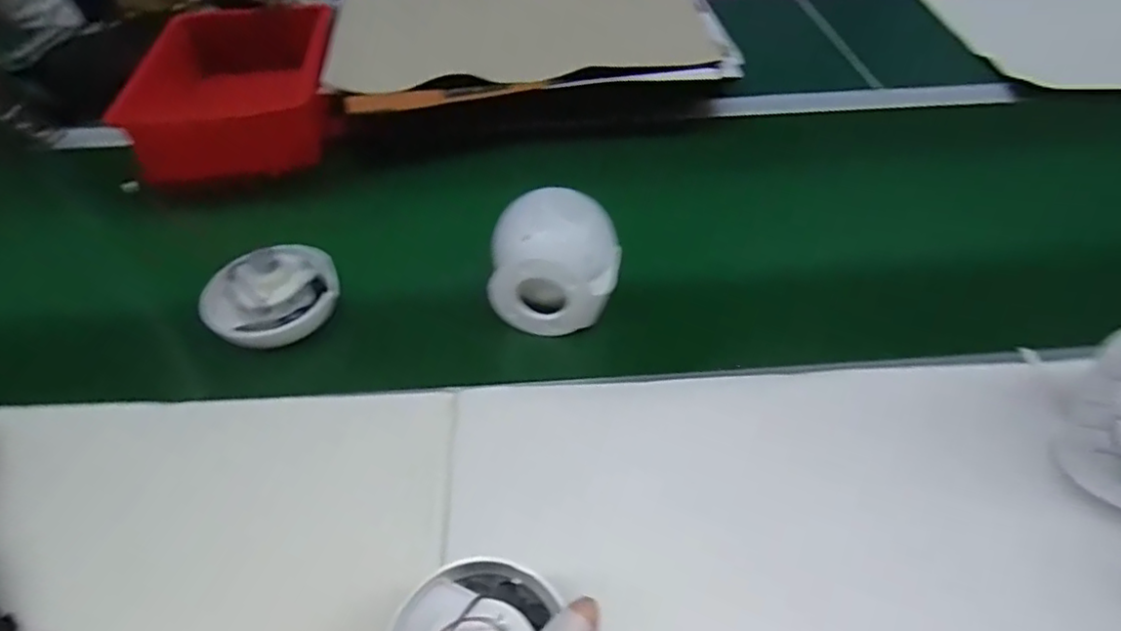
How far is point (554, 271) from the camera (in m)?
0.515
